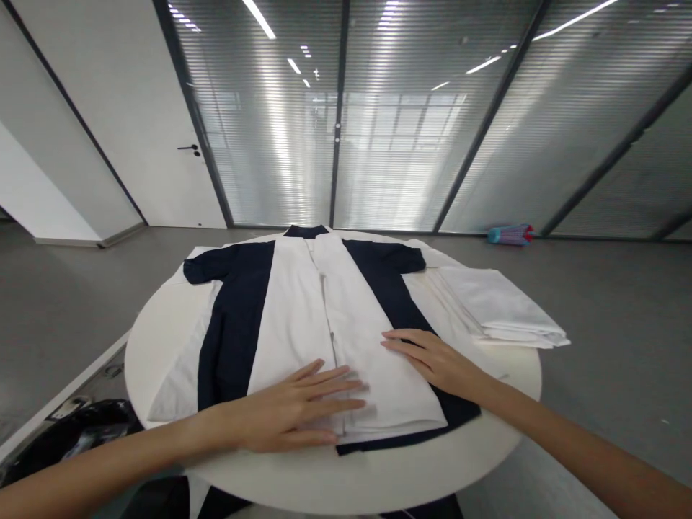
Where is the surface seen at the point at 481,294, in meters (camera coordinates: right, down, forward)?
(0.251, 0.088, 0.463)

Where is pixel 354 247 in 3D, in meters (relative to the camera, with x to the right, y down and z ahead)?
(0.026, -0.052, 0.732)

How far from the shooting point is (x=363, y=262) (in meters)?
0.68

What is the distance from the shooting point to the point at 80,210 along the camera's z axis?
176.1 centimetres

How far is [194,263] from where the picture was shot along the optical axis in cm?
59.1

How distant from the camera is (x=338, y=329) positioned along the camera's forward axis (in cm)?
41.7

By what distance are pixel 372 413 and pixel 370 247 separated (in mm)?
528

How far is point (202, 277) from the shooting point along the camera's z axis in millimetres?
541

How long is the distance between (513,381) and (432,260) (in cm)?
39.4

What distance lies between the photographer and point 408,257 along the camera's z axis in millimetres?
689

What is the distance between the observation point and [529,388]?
375mm

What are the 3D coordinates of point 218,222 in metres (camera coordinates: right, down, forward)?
(-1.343, -0.515, 2.270)

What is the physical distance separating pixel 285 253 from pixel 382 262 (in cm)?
28.4

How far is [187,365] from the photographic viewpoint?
0.34m

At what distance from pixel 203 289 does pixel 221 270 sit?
8.2cm

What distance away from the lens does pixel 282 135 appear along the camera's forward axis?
354.5cm
